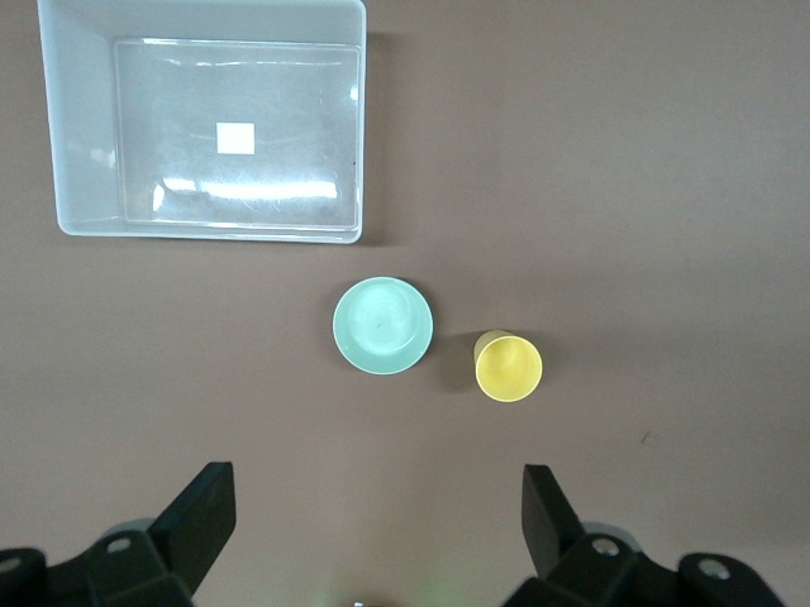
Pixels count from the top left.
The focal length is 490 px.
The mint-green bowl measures 125 millimeters across.
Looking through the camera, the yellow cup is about 605 millimeters away.
